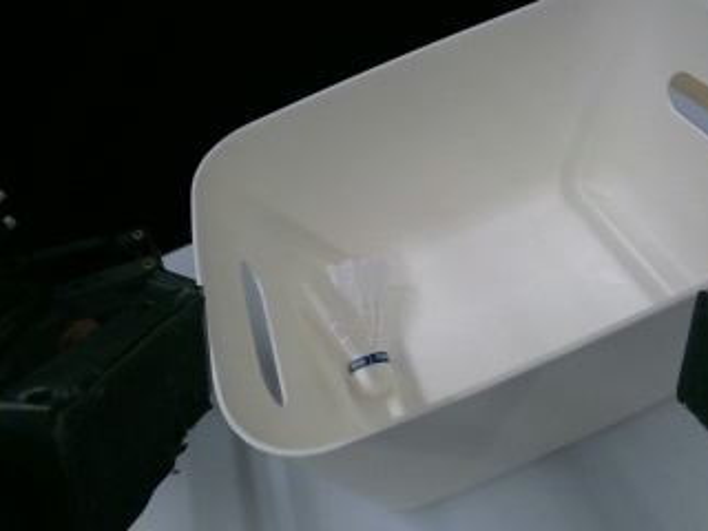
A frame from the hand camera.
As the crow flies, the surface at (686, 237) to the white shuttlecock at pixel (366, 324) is 20.7 cm.
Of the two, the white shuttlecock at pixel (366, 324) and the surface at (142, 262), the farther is the white shuttlecock at pixel (366, 324).
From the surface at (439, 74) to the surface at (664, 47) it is 12.4 cm.
